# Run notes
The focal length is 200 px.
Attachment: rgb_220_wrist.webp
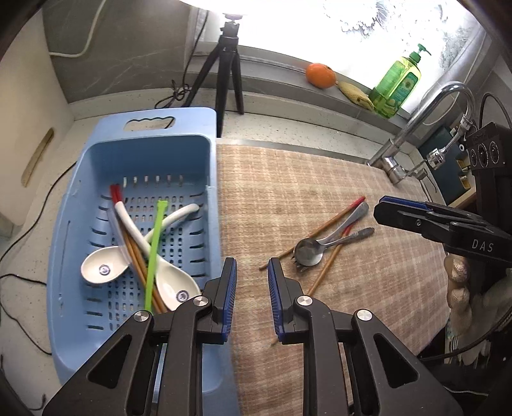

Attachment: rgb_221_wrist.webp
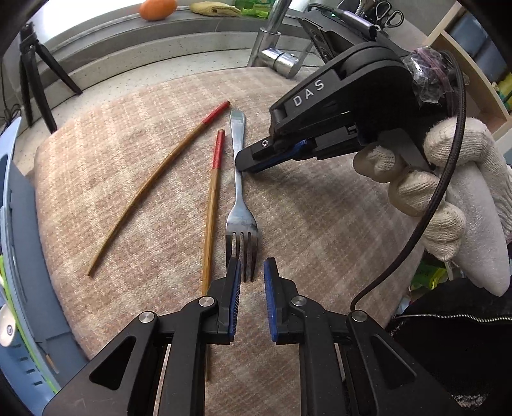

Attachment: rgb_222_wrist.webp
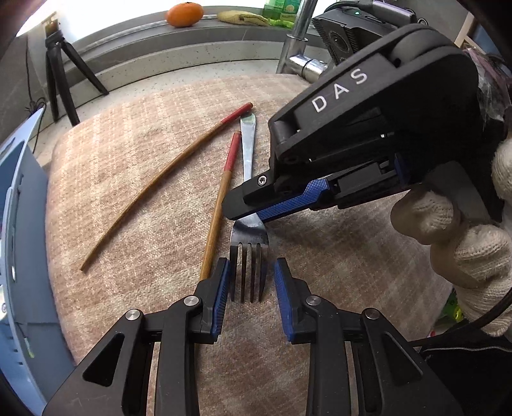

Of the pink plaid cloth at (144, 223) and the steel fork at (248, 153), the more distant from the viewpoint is the steel fork.
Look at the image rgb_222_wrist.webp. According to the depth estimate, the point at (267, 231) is 5.4 in from the camera.
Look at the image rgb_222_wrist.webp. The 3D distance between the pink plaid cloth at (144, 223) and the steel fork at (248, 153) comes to 3.9 in.
